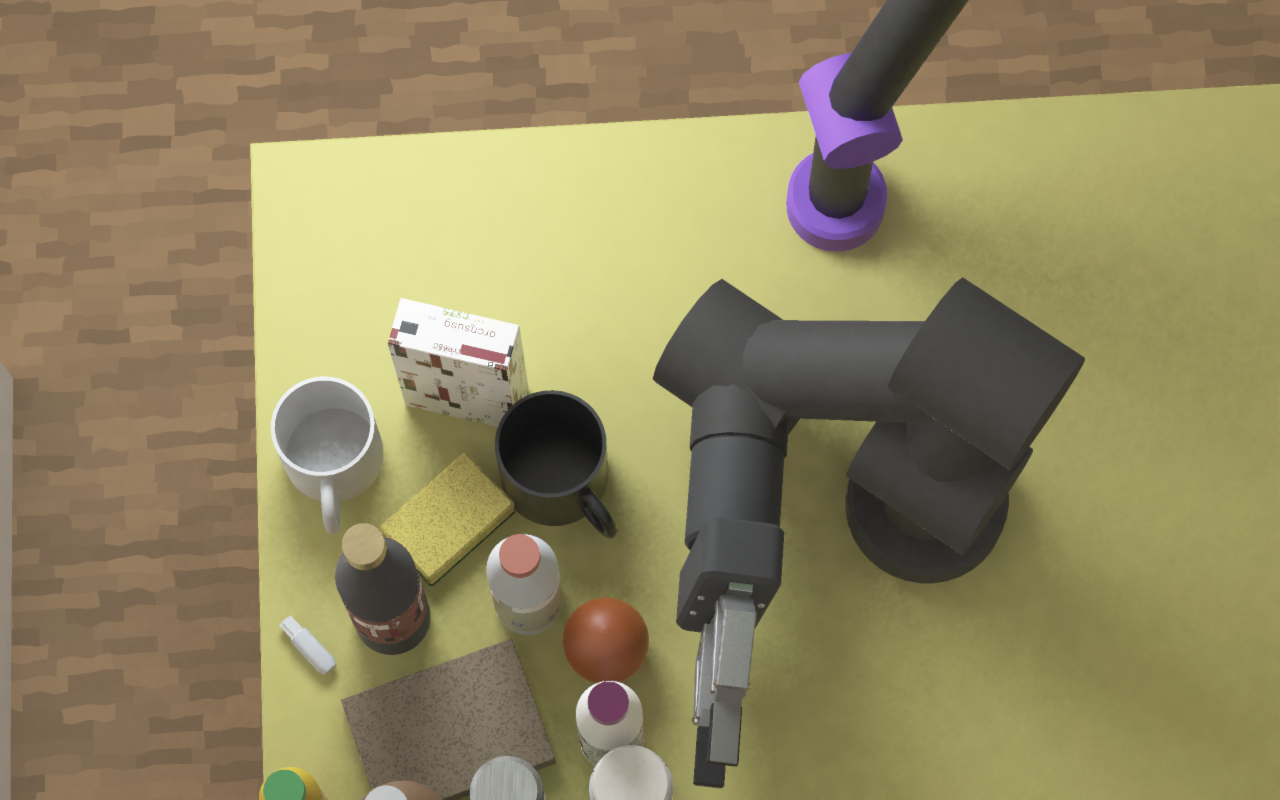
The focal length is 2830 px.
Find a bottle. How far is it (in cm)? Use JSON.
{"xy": [381, 591], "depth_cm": 205.5}
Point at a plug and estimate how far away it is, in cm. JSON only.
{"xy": [309, 646], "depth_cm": 219.7}
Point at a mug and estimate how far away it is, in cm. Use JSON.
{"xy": [555, 460], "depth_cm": 225.2}
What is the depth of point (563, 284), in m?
2.30
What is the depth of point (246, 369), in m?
2.92
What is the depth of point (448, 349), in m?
2.12
